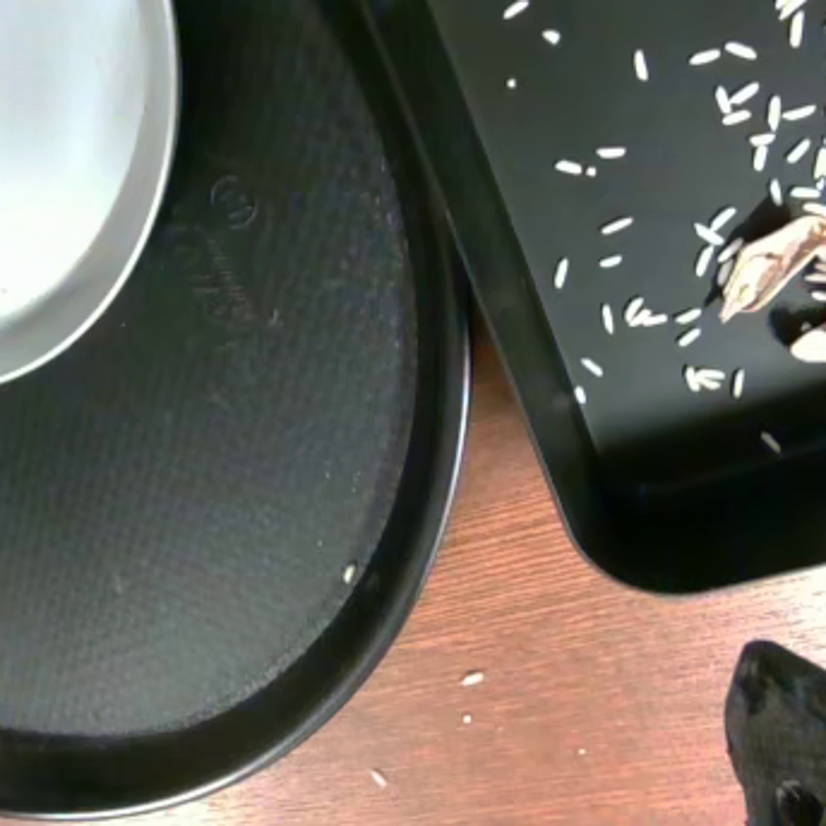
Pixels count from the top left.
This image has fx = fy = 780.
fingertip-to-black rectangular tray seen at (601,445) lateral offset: 2.7 inches right
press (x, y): not in this picture
